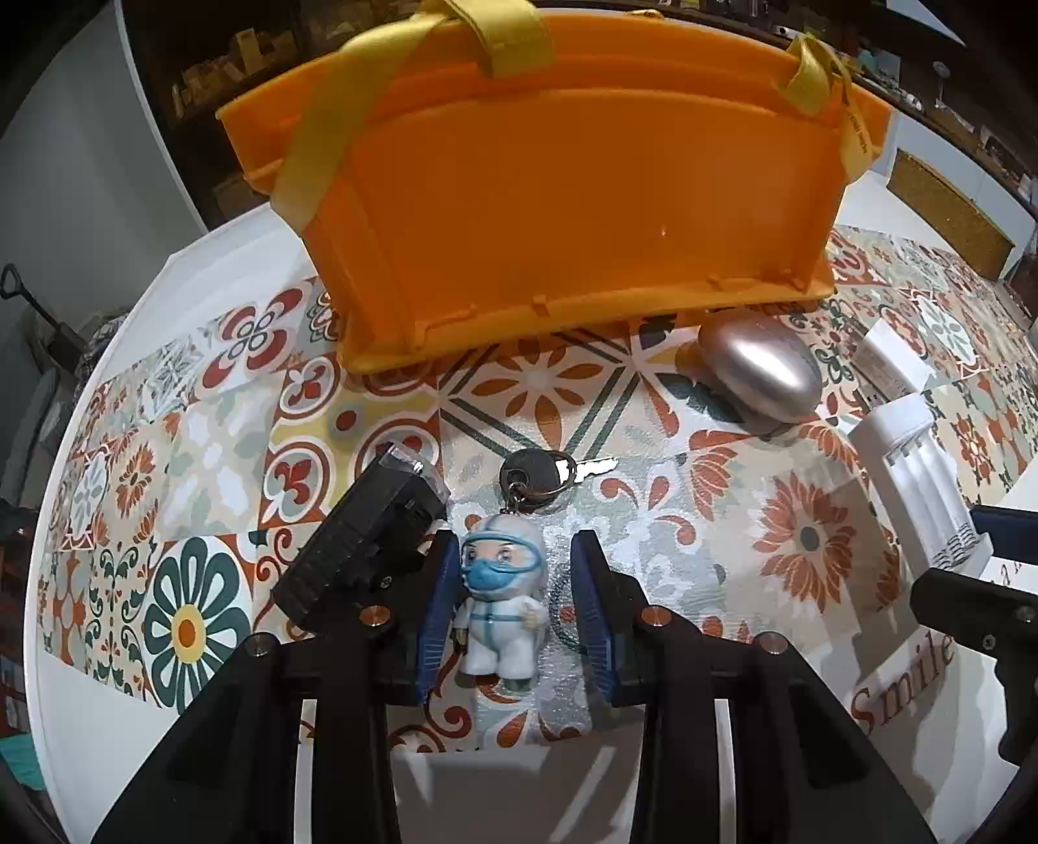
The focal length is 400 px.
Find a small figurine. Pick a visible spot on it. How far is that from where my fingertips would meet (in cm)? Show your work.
Where the fingertips would meet: at (513, 545), depth ≈ 13.1 cm
Small figurine: at (503, 619), depth ≈ 10.6 cm
Forward = object depth - fingertip depth = 10.6 - 13.1 = -2.5 cm
Right of the fingertips ≈ -0.3 cm
Down from the fingertips ≈ 1.6 cm
Total distance = √(forward² + right² + down²) = √((-2.5)² + (-0.3)² + 1.6²) = 3.0 cm
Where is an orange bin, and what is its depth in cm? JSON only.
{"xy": [650, 171], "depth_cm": 12.1}
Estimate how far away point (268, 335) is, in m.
0.225
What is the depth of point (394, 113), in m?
0.085
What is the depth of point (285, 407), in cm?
18.7
